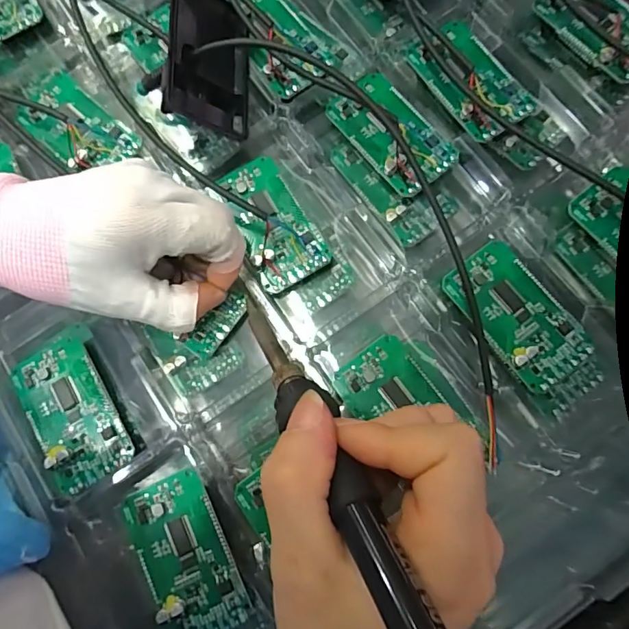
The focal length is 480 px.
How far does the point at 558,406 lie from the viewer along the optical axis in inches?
9.60

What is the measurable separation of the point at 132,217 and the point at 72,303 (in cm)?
5.2

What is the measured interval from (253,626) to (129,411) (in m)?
0.123

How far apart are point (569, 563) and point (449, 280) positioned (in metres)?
0.150

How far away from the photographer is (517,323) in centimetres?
24.0

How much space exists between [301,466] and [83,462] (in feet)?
0.492

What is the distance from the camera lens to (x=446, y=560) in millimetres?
127

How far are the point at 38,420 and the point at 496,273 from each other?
24.6 centimetres

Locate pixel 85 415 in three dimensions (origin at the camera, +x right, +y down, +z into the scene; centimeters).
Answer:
(-11.6, 5.1, 24.1)

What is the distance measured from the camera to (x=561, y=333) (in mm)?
238

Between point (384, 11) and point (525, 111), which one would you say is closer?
point (525, 111)

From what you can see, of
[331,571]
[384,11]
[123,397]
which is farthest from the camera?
[384,11]

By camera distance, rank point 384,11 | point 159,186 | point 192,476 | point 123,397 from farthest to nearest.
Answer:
1. point 384,11
2. point 123,397
3. point 192,476
4. point 159,186

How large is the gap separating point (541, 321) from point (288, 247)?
13.6cm

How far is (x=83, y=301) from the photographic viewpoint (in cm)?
21.2

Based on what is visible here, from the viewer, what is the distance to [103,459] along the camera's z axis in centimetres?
23.5

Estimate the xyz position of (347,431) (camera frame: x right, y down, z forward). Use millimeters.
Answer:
(10, 37, 150)

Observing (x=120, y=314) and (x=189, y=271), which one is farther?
(x=189, y=271)

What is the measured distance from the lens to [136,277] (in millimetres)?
213

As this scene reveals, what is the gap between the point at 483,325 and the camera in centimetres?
24.3

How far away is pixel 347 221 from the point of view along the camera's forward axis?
28.2 centimetres

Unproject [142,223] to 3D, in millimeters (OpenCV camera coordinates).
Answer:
(-71, -38, 196)

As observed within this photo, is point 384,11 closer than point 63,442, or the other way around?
point 63,442
